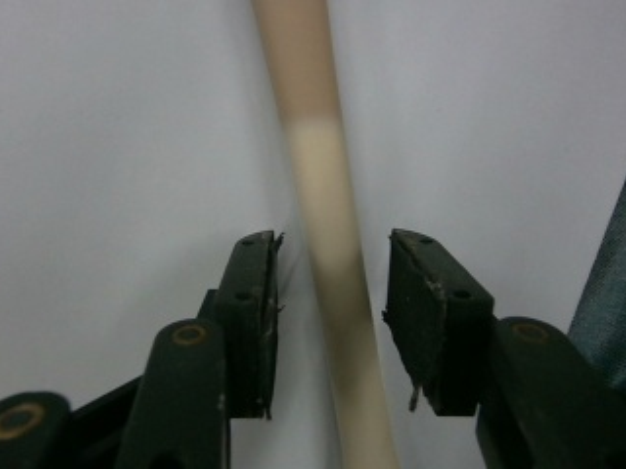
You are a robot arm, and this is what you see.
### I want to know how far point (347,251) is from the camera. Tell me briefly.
The depth is 97 millimeters.

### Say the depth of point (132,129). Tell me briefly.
Close to 124 millimeters.

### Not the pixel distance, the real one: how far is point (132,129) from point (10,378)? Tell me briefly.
Straight line: 80 millimeters.

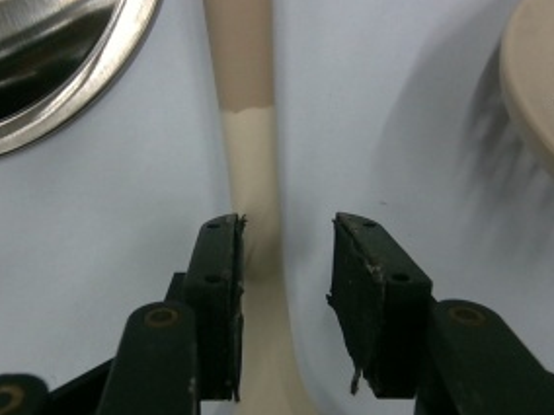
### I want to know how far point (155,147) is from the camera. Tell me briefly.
The depth is 135 millimeters.

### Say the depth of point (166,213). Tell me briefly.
Close to 135 millimeters.

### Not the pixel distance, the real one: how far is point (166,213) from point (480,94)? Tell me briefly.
Straight line: 108 millimeters.

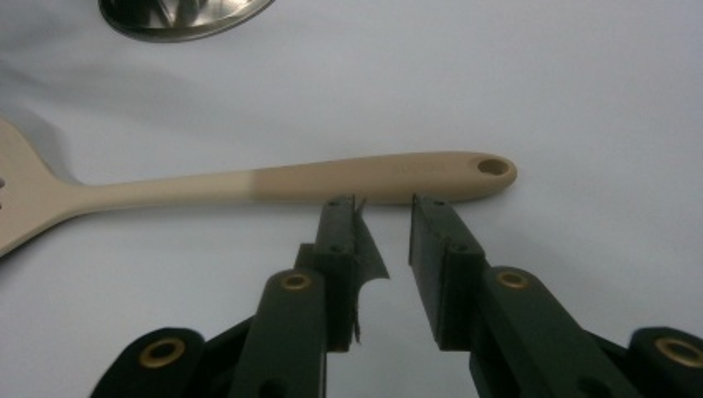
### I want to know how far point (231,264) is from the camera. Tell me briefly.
The depth is 169 millimeters.

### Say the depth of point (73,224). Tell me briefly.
Close to 186 millimeters.

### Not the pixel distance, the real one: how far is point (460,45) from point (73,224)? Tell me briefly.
Straight line: 238 millimeters.

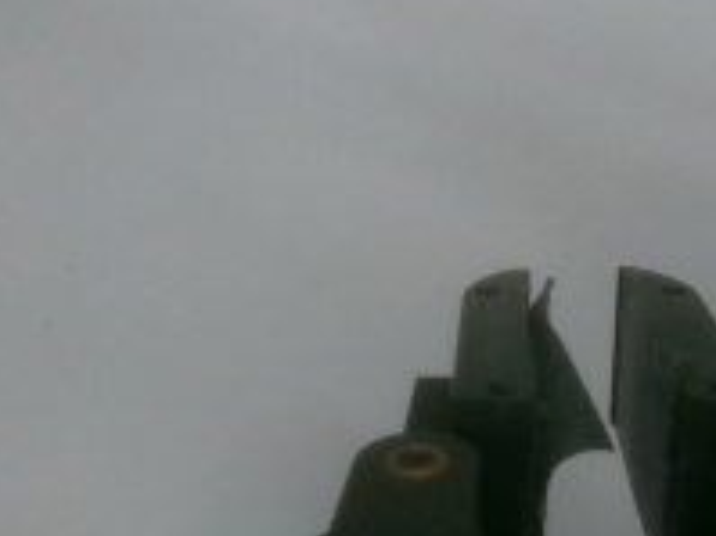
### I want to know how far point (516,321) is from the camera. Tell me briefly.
The depth is 90 millimeters.

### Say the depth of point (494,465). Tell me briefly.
Close to 75 millimeters.

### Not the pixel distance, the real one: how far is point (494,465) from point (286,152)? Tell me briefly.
Straight line: 131 millimeters.

